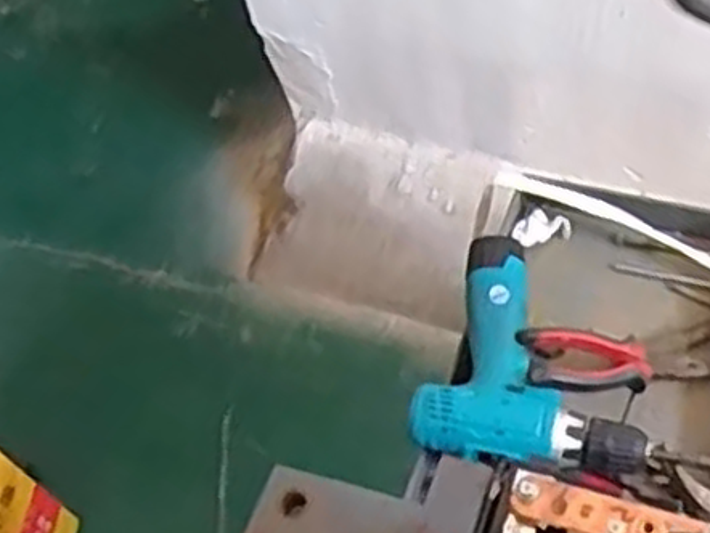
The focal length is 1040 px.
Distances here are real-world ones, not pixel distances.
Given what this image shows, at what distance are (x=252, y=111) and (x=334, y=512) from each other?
1372 mm

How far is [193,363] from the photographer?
69.71 inches

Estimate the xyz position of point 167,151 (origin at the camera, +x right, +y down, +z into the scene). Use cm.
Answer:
(-37.8, -23.7, 218.1)

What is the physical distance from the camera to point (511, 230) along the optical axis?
1001 millimetres

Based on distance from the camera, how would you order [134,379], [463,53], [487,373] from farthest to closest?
[134,379]
[463,53]
[487,373]

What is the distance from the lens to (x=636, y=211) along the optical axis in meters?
0.988

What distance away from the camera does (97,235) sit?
2.094 meters

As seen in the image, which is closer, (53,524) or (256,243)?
(53,524)

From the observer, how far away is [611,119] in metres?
1.509

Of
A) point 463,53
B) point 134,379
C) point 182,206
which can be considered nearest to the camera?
point 463,53

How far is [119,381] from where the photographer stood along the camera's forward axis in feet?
5.806

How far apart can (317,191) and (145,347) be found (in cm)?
37.9

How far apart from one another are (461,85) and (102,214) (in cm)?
83.3

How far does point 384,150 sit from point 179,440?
0.566 meters

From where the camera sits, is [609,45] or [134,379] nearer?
[609,45]

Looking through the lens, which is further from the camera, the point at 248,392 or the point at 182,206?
the point at 182,206

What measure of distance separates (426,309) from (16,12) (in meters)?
1.202

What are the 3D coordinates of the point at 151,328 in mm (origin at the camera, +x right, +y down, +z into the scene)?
(-333, 99, 1808)

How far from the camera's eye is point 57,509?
59.46 inches

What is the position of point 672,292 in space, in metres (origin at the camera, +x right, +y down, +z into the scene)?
(0.293, 0.025, 0.944)

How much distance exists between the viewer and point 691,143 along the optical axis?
1.460 m

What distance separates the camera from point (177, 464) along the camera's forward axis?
1.691 metres

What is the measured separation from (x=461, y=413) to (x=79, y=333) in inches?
45.32
